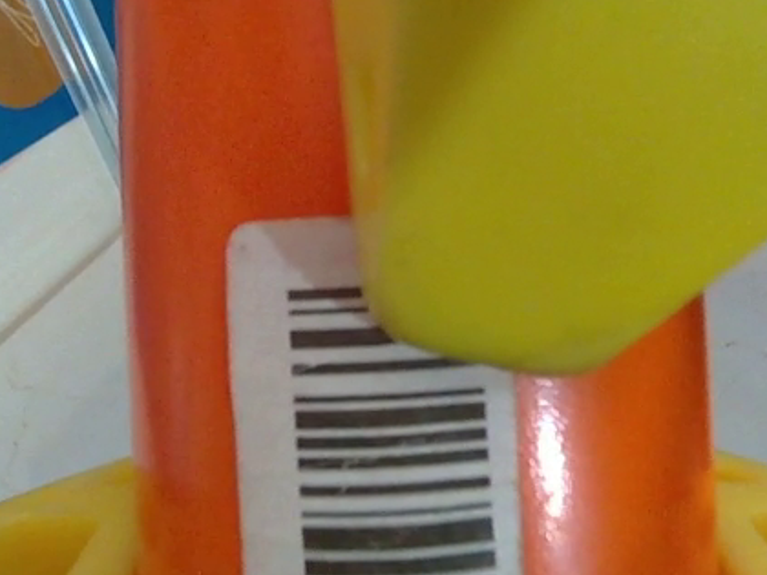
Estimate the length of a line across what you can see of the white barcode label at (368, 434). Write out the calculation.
Physical span ≈ 2.1 cm
Edge pixels: (235, 441), (516, 428)
Apparent span = √((516 - 235)² + (441 - 428)²) = 281 px
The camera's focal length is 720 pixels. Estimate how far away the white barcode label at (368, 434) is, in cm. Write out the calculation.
Distance = focal length · physical span / apparent span = 720 · 2.1 / 281 = 5.4 cm
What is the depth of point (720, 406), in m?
0.395
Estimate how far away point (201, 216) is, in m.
0.055
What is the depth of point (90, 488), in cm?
7.5
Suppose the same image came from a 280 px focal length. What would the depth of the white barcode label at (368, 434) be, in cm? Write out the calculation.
Distance = focal length · physical span / apparent span = 280 · 2.1 / 281 = 2.1 cm
